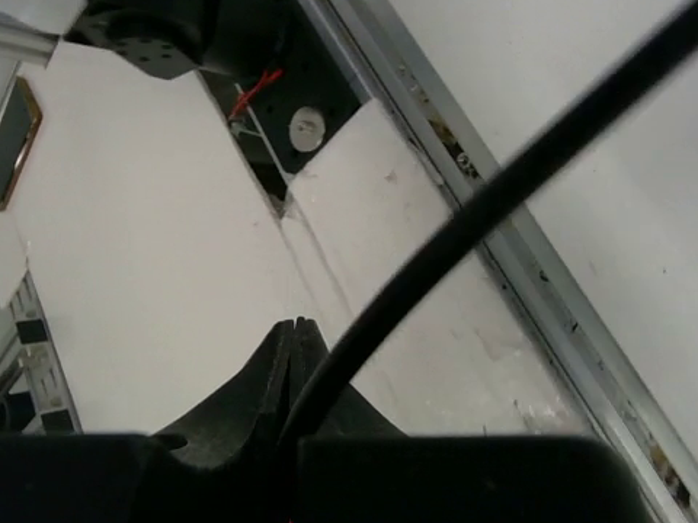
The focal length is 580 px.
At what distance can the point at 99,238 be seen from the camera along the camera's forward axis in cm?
56.8

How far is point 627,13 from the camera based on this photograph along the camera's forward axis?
0.26 metres

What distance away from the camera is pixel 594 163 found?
0.27m

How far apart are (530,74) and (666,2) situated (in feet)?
0.20

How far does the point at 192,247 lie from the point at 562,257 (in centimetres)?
30.0

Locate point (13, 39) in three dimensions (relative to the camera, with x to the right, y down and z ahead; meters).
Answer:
(-0.358, -0.238, 0.589)

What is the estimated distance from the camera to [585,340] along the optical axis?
275mm

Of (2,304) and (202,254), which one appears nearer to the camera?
(202,254)

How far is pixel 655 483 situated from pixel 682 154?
0.14 meters

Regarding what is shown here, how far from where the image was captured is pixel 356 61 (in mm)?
353

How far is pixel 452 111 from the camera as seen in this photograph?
31.5 centimetres

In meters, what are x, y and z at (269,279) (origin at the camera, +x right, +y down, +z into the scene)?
(-0.057, 0.013, 0.413)

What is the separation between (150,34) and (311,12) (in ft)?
0.38

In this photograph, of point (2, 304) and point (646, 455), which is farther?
point (2, 304)

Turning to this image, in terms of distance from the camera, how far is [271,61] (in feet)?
1.26

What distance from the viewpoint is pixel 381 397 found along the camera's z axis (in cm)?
34.9

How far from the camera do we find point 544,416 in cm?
28.6

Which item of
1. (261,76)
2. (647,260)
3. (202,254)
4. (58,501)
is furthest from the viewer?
(202,254)

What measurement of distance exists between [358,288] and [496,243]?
94 millimetres

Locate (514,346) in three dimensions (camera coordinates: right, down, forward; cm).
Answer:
(8.3, 4.3, 29.6)

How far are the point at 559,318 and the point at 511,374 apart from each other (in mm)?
38

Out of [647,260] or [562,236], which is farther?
[562,236]

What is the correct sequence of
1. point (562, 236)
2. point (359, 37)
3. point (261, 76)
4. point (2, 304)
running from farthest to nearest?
point (2, 304) > point (261, 76) > point (359, 37) > point (562, 236)
